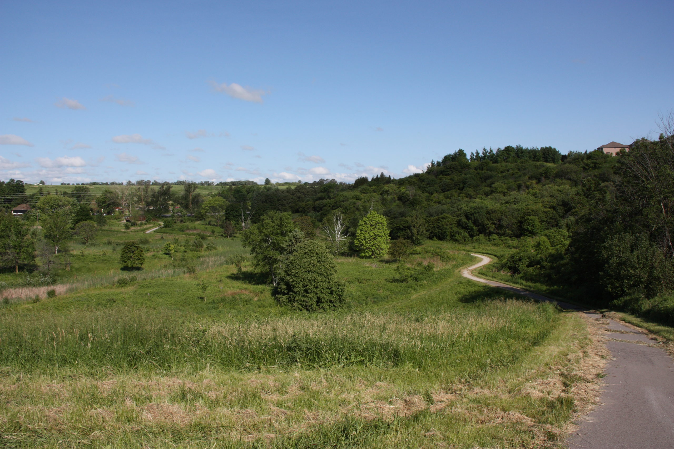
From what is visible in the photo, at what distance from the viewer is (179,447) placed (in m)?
4.16

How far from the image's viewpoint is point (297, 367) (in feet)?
23.2

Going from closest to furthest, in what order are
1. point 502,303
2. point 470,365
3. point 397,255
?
point 470,365 < point 502,303 < point 397,255

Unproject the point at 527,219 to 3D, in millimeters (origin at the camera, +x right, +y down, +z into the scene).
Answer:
(28807, -697, 57125)

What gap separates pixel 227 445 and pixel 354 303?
2028cm

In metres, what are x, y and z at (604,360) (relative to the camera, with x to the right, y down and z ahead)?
(5.36, 2.74, 7.59)

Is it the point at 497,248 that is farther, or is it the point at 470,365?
the point at 497,248

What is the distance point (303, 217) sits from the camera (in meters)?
64.8

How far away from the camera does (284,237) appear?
102 ft

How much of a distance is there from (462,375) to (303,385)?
2796mm

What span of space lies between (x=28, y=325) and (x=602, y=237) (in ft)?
76.3

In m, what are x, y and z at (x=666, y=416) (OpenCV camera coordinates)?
(4.39, 2.56, 5.03)

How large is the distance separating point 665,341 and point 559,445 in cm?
774

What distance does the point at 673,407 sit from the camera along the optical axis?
5.31m

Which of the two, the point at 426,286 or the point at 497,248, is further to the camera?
the point at 497,248

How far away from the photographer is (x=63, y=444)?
4219 mm

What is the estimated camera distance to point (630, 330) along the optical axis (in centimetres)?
1135

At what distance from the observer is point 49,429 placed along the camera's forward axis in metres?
4.51

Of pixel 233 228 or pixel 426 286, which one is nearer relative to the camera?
pixel 426 286

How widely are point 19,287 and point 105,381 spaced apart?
108 feet

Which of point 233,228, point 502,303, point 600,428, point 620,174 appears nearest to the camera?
point 600,428

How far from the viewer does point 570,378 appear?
6.44 m

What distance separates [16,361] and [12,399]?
2.11 m
